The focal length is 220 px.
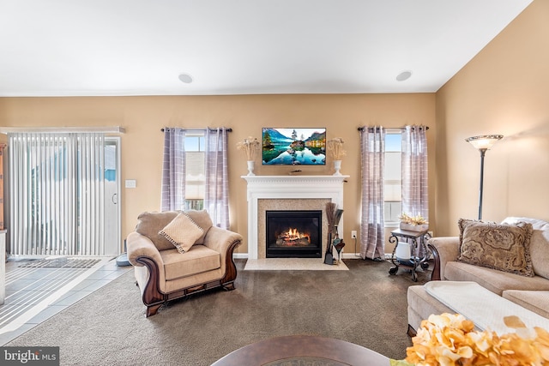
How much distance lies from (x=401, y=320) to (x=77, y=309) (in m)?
3.14

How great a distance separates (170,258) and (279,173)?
211cm

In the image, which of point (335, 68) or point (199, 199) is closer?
point (335, 68)

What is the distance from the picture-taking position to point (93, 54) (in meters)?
2.94

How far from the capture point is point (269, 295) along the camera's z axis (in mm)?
2529

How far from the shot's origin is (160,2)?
2.29 metres

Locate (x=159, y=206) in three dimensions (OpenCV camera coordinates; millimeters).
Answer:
(-2005, 402, 3887)

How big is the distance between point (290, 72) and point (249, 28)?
893mm

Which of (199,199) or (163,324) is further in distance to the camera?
(199,199)

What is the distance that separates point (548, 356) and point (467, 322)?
0.15 metres

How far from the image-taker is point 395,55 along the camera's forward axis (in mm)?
3012

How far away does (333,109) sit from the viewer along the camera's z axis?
383 centimetres

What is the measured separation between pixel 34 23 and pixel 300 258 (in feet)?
14.9

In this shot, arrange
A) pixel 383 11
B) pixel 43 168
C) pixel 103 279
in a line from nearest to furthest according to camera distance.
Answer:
pixel 383 11 → pixel 103 279 → pixel 43 168

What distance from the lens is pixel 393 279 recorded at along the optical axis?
9.69ft

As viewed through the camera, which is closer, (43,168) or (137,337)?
(137,337)

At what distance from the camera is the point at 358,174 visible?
383 cm

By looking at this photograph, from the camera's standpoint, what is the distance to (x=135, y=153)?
387cm

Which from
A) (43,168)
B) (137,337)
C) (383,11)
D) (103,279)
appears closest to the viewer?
(137,337)

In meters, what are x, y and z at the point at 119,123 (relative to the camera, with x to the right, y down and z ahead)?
(-2.66, -1.03, 3.84)

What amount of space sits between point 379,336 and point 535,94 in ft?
9.31

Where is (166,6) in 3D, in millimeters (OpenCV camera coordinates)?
(-1126, -1849, 2340)

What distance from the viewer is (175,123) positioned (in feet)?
12.6
